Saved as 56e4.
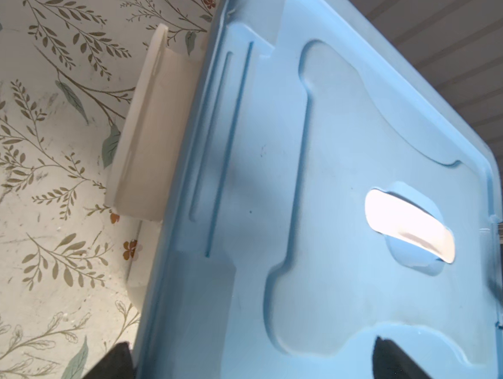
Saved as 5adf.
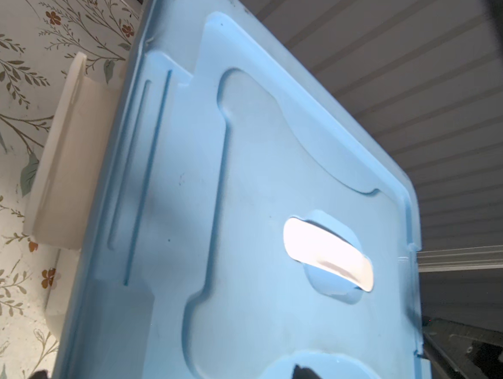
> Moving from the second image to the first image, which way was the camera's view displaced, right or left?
Left
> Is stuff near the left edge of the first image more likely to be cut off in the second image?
Yes
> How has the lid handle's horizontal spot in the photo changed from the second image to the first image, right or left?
Right
